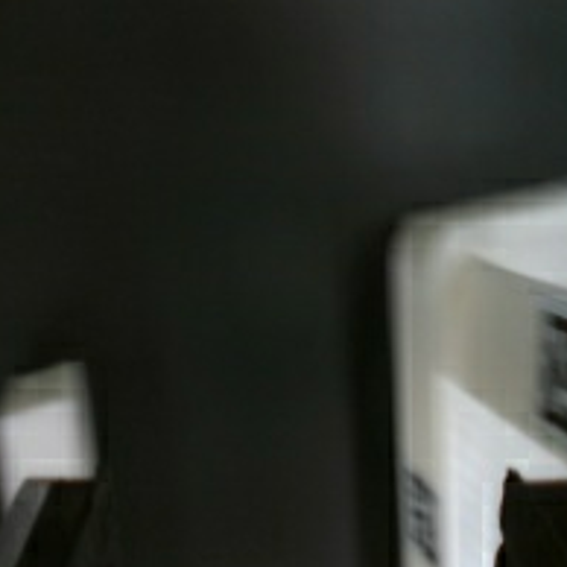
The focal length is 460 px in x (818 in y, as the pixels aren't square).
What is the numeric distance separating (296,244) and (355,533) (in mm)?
86

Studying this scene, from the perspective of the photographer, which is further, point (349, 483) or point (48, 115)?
point (349, 483)

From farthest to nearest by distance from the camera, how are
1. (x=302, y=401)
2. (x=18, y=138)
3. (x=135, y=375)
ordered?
(x=302, y=401) → (x=135, y=375) → (x=18, y=138)

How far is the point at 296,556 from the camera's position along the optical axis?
21.7 cm

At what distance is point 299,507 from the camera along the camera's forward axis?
0.216 metres

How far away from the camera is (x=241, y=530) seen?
20.8cm

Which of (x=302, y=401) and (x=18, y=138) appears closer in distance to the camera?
(x=18, y=138)

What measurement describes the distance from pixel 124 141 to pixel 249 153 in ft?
0.164

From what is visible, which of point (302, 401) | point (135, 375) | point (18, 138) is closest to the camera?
point (18, 138)

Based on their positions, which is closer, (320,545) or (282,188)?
(282,188)

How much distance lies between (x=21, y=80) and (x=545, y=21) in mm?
242

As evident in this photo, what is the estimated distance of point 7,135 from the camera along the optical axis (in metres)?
0.164

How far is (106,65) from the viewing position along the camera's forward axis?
0.172 meters

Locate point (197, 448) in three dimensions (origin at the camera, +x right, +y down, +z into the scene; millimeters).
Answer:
(-37, 40, 198)

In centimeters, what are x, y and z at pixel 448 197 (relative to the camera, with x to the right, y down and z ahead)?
(8.0, -2.4, 22.5)

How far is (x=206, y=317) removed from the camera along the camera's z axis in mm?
193

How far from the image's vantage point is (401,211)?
21.8cm

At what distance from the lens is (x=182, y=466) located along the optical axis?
196 mm

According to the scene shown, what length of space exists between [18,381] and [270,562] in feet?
0.373

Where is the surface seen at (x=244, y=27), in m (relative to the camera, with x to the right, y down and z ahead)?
(-0.016, -0.059, 0.188)

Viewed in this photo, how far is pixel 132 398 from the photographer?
187 mm

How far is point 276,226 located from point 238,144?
26 millimetres

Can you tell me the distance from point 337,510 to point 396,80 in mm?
117
